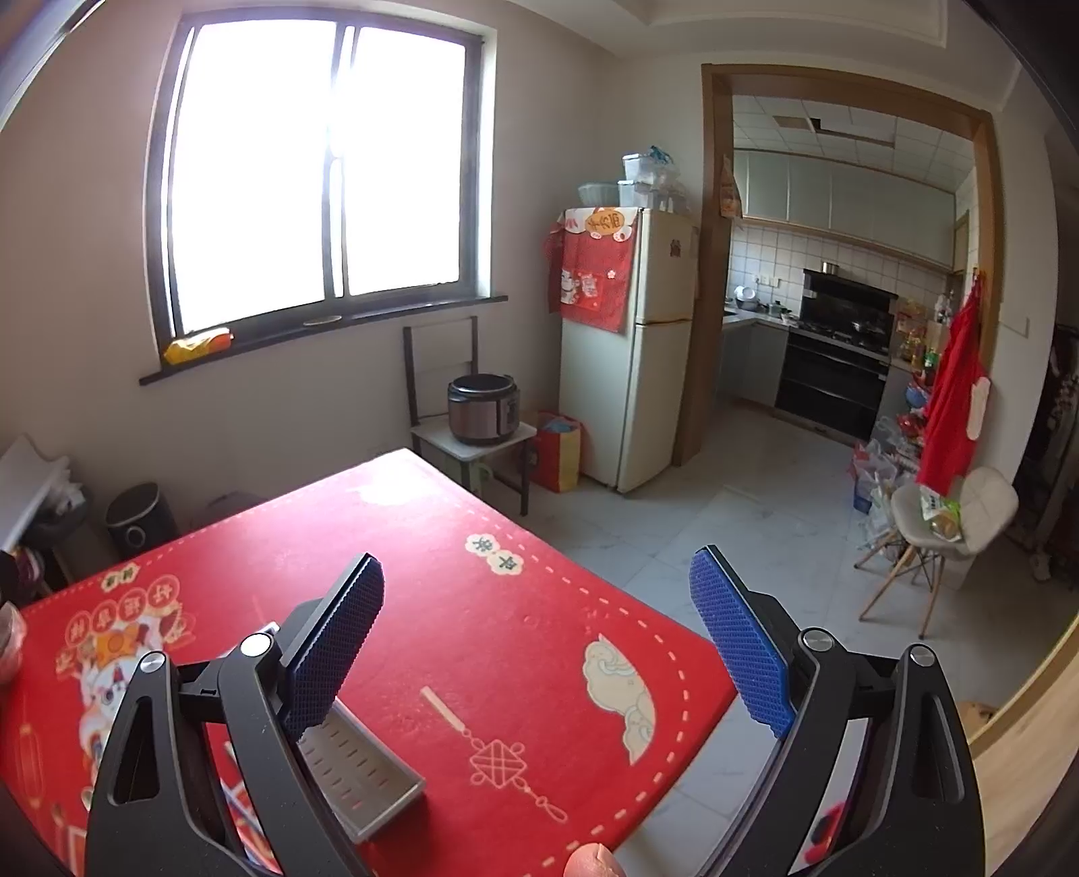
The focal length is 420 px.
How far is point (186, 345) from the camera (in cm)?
97.1
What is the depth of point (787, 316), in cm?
297.3
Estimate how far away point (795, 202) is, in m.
2.44
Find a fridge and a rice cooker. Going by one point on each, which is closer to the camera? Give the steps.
Fridge: at (620, 385), depth ≈ 183.2 cm
Rice cooker: at (485, 403), depth ≈ 147.5 cm
Compare the depths: 147.5 < 183.2
Answer: rice cooker
